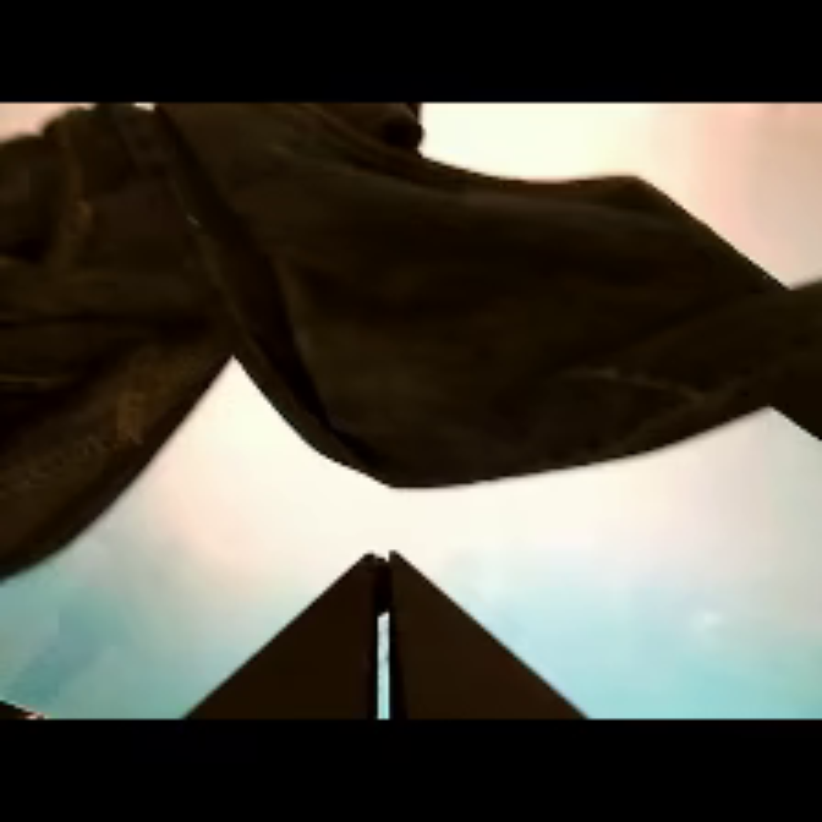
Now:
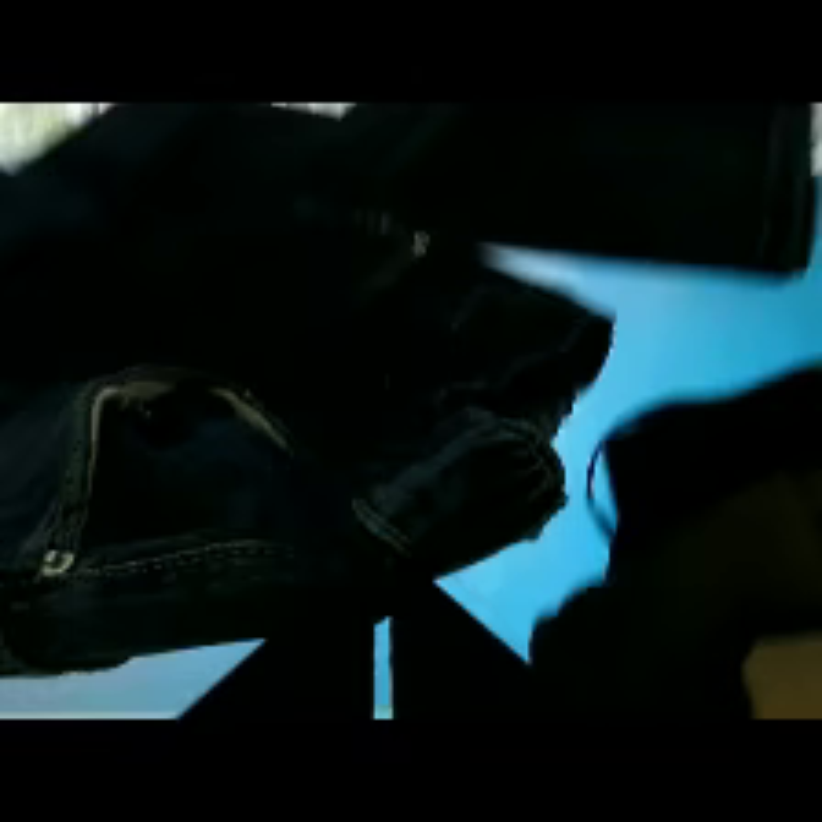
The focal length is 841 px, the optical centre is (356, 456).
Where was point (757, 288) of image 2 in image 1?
out of view
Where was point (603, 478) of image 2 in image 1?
out of view
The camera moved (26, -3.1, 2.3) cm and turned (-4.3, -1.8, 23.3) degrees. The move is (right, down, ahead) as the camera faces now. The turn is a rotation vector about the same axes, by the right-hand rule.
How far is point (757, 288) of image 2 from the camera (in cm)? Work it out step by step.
In image 1: out of view, so can't triangulate
Depth by eye: about 45.8 cm
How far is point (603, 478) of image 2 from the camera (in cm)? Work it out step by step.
In image 1: out of view, so can't triangulate
Depth by eye: about 46.8 cm
